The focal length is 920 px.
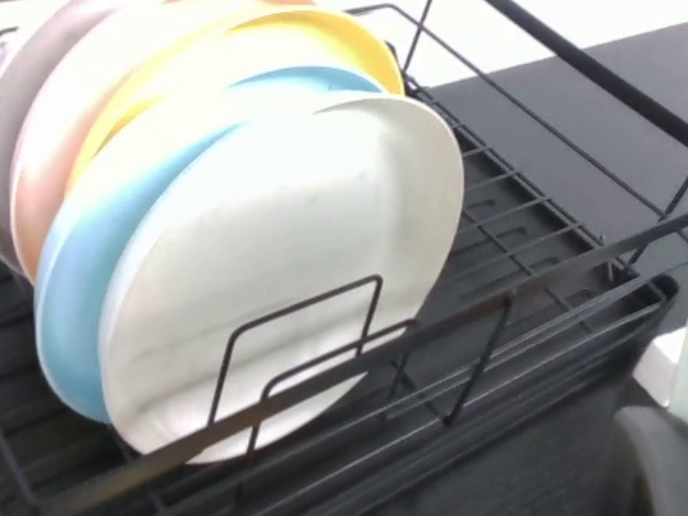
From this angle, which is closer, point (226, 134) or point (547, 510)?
point (226, 134)

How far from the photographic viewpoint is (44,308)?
13.59 inches

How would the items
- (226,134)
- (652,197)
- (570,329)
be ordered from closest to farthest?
1. (226,134)
2. (570,329)
3. (652,197)

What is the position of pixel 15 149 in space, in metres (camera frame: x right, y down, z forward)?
(-0.136, -0.045, 0.382)

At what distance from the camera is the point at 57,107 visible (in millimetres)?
369

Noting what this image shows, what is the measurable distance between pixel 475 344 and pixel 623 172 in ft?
0.860

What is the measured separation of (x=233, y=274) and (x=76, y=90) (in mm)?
97

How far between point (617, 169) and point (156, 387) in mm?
471

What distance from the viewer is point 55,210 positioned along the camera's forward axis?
38.2 cm

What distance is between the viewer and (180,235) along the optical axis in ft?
1.145

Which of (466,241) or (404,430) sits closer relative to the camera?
(404,430)

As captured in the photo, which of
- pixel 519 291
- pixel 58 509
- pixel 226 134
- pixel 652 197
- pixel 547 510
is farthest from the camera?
pixel 652 197

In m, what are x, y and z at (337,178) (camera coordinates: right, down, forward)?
(-0.003, -0.034, 0.390)

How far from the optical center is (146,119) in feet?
1.089

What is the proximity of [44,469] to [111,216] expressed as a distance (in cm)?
14.1

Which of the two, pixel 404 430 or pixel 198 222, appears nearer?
pixel 198 222

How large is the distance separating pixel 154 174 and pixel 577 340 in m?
0.316

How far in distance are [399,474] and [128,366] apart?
0.528 ft

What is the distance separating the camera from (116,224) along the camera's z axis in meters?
0.342

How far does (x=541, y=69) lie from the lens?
0.834 metres

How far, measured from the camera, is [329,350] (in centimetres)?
44.0

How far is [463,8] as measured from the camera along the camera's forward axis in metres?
0.786

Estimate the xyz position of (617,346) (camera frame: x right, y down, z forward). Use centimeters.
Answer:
(16.4, 5.3, 56.1)
